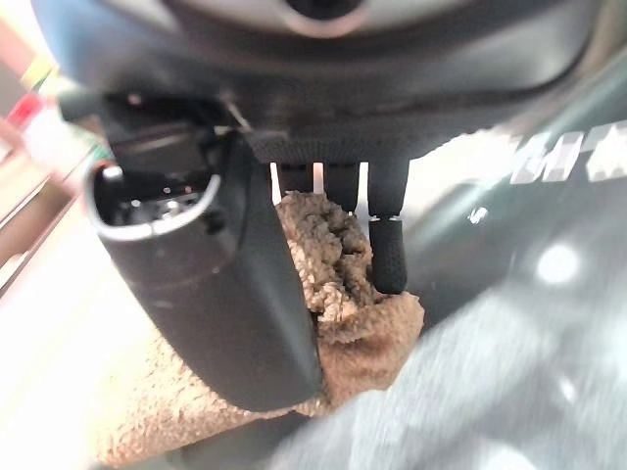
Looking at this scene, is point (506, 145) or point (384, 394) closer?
point (384, 394)

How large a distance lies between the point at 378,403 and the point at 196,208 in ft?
0.399

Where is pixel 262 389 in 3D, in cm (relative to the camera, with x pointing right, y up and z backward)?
(-1.3, -3.6, -7.4)

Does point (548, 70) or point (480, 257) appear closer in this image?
point (548, 70)

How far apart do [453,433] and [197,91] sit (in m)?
0.136

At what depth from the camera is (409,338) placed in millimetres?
106

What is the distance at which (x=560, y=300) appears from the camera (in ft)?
0.385

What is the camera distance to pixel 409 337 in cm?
10.6

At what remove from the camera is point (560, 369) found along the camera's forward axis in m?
0.106

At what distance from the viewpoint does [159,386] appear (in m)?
0.117

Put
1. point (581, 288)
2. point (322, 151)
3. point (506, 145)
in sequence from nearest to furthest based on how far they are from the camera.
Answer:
point (322, 151)
point (581, 288)
point (506, 145)

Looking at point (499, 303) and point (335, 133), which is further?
point (499, 303)

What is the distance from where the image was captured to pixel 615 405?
0.094 meters

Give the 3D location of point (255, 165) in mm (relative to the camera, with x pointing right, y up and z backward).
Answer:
(-12, 16, -60)

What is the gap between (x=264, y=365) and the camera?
6.9cm

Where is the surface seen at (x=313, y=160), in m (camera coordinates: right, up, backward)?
(0.000, 0.024, -0.085)

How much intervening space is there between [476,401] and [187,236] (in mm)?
123

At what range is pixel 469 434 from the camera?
0.109 meters

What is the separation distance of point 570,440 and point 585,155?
124mm

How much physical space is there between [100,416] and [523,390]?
6.61 inches

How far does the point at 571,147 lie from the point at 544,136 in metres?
0.015

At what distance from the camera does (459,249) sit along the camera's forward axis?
148mm

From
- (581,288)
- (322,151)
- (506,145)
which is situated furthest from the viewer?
(506,145)
